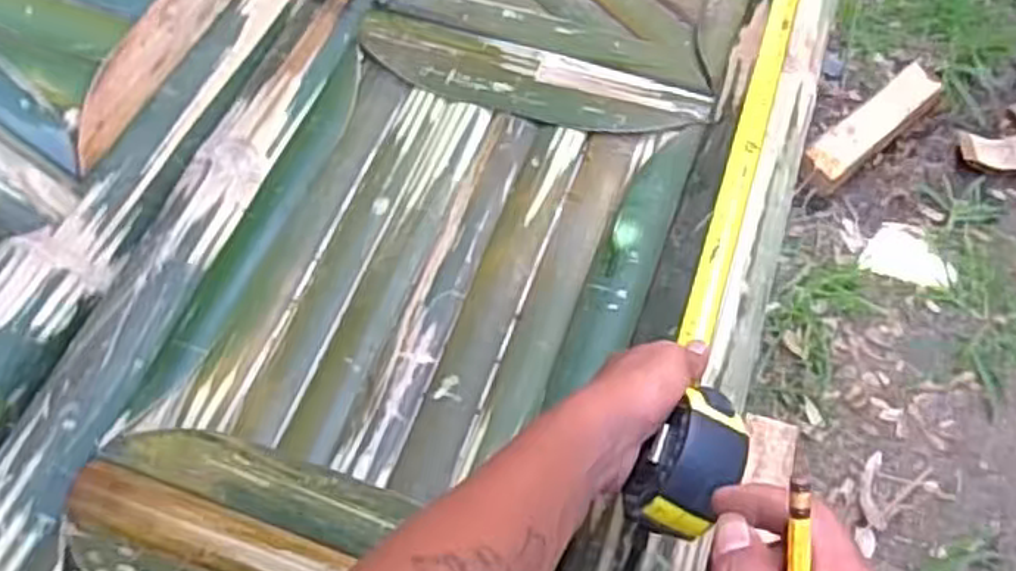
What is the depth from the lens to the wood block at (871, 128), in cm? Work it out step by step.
Opposite edges: (804, 183), (930, 74)
True size across the line of sight ≈ 16.9 cm
Size in pixels = √((930 − 804)² + (183 − 74)²) = 167 px
Focal length ≈ 900 px
Distance = focal length × true size ÷ size in pixels = 900 × 16.9 ÷ 167 = 91.1 cm
